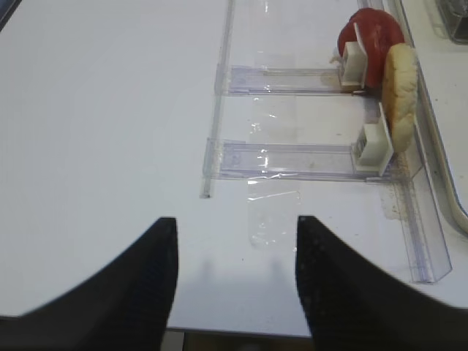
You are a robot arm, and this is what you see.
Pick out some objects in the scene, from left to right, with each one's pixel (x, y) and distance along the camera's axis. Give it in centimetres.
- clear plastic container: [281, 110], 35.8 cm
- white plastic block: [353, 69], 34.7 cm
- white plastic block: [373, 151], 28.6 cm
- yellow bread: [400, 81], 26.0 cm
- white tray: [442, 61], 37.9 cm

